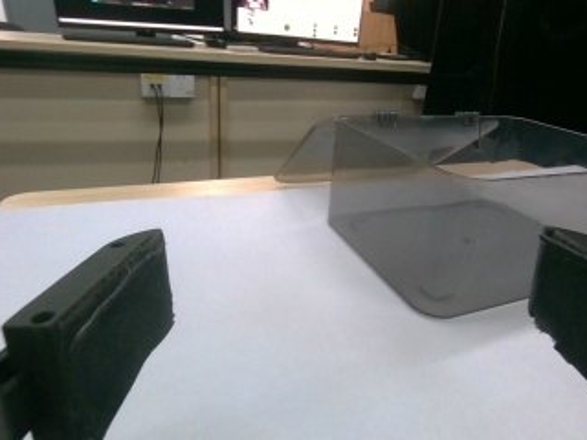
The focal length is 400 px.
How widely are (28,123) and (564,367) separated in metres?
1.46

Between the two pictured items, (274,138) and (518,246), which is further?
(274,138)

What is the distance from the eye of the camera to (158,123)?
1.39 metres

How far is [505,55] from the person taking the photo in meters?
1.33

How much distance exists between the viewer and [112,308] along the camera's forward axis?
0.07 m

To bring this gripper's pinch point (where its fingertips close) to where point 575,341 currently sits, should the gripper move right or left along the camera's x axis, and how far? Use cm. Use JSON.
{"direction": "right", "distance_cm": 4.5}

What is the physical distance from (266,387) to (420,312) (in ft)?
0.39

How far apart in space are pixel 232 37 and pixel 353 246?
5.210 feet

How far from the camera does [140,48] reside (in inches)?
49.52

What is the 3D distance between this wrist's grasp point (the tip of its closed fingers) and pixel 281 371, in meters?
0.12

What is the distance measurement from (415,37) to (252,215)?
6.484 feet

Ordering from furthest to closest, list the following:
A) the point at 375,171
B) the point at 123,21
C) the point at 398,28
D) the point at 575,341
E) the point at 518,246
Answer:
the point at 398,28 > the point at 123,21 > the point at 375,171 > the point at 518,246 > the point at 575,341

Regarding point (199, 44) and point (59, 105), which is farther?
point (199, 44)

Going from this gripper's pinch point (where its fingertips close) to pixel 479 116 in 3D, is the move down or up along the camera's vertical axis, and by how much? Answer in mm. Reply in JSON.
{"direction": "up", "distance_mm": 117}

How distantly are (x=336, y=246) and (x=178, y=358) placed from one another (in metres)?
0.16

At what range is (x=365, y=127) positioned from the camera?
0.36 metres

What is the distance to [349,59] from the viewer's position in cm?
161.1

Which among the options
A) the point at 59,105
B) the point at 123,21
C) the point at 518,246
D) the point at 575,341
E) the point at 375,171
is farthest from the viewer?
the point at 123,21

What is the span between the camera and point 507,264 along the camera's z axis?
10.09 inches

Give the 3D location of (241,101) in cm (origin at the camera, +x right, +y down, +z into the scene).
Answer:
(-19.3, -44.2, 149.6)

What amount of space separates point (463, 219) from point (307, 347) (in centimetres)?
11.7

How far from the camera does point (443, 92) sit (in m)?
1.41

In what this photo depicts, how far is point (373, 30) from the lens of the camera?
1.99 metres

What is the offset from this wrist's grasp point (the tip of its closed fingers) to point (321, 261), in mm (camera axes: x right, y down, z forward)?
(8, 25, 199)

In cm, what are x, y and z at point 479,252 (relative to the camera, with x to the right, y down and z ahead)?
(11.5, 2.0, 24.0)

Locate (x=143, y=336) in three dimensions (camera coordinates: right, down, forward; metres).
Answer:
(-0.031, 0.024, 0.084)
